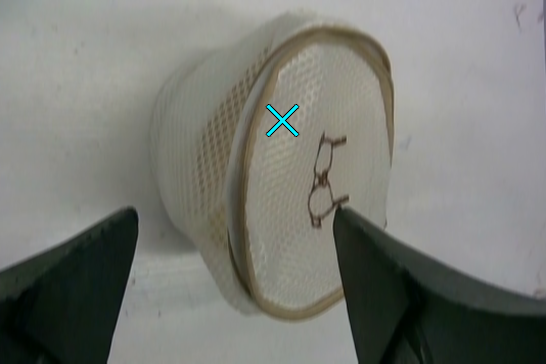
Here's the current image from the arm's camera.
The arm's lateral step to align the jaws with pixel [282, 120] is 1.8 cm right.
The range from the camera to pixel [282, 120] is 19.3 cm.
